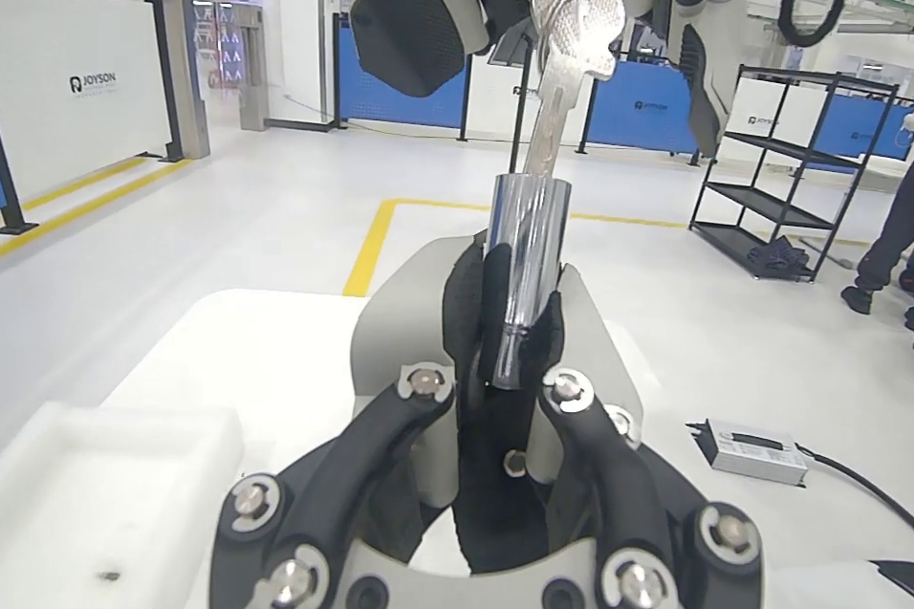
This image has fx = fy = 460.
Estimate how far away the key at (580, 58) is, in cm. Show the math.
True size: about 1.9 cm
Opposite edges: (538, 57), (615, 60)
Size in pixels = sqrt((615 - 538)^2 + (60 - 57)^2) = 77 px
Distance = focal length * true size / size in pixels = 460 * 1.9 / 77 = 11.4 cm
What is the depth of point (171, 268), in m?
1.974
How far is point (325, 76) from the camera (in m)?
4.755
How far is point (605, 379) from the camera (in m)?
0.094
